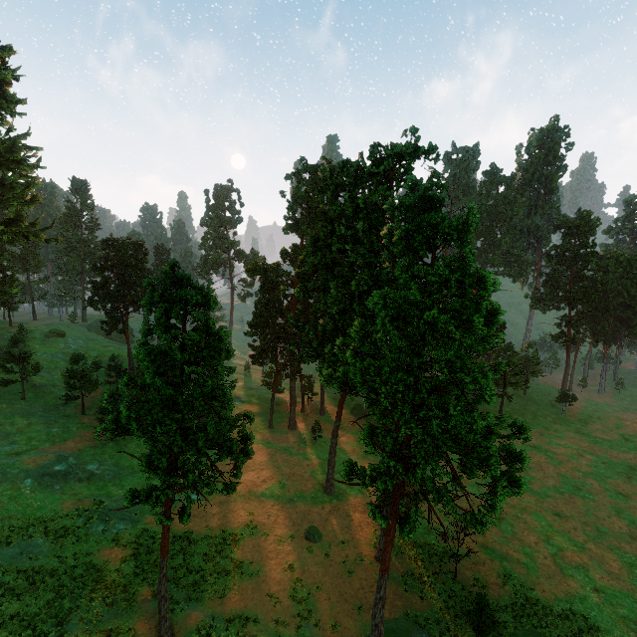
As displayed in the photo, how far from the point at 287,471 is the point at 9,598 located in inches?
992

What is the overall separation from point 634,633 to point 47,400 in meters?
65.9

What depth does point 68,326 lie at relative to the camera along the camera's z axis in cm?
6975

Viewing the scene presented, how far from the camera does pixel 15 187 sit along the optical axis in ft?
152

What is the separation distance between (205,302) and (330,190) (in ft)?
54.8

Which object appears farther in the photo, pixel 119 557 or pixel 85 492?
pixel 85 492

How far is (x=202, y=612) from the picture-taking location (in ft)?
75.2

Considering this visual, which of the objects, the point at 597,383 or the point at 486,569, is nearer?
the point at 486,569

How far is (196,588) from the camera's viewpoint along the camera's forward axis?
2458 cm

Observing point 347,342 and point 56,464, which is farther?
point 56,464

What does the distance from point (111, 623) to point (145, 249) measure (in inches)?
2079

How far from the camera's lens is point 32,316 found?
70188 millimetres

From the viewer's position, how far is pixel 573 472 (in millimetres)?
44750

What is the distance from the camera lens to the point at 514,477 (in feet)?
53.0

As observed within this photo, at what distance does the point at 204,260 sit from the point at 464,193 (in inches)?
2444

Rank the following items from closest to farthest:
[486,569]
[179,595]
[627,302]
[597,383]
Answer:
[179,595], [486,569], [627,302], [597,383]

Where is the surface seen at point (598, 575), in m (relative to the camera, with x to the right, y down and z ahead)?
(25.26, 23.20, 28.72)

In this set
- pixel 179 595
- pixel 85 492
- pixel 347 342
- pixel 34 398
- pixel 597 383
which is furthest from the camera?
pixel 597 383

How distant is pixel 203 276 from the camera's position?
73.9 m

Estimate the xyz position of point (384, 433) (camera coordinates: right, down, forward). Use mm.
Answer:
(3474, 6034, 16719)

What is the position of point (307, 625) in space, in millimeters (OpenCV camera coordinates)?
(-837, 22445, 23281)

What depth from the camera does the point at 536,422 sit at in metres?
58.4

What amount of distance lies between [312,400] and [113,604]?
132 feet
